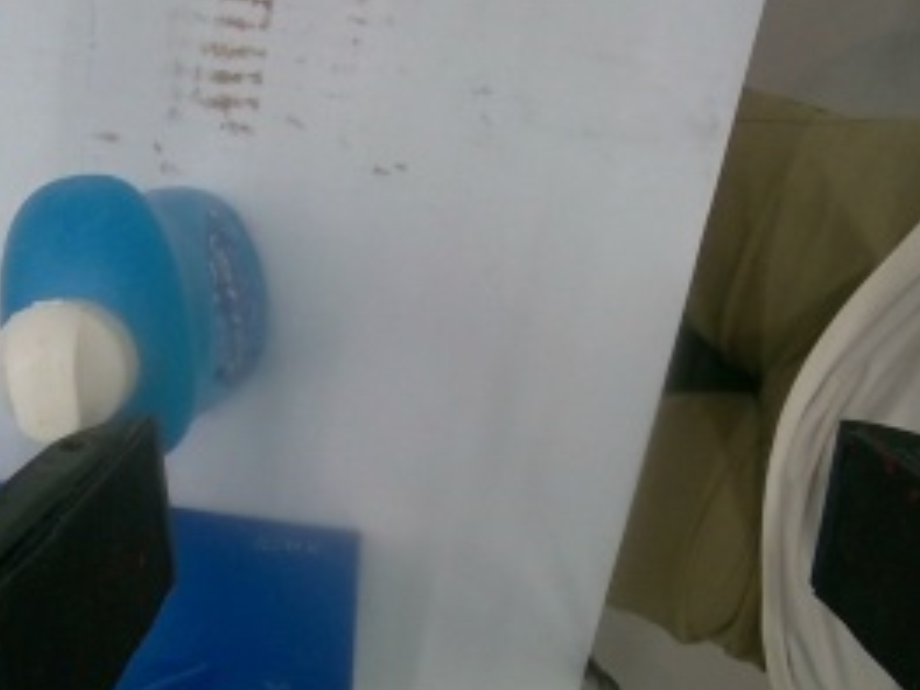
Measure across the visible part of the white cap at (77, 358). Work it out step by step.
Real size ≈ 3.0 cm
Endpoints: (6, 386), (130, 339)
Size in the image = √((130 − 6)² + (386 − 339)²) = 133 px
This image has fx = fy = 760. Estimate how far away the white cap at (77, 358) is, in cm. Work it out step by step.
Distance from the camera = focal length × real size / size in the image = 760 × 3.0 / 133 = 17.1 cm
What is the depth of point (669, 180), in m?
0.375
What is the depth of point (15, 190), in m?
0.356
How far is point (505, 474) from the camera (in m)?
0.405
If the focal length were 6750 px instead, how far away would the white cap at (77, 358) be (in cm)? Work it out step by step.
Distance from the camera = focal length × real size / size in the image = 6750 × 3.0 / 133 = 152.3 cm
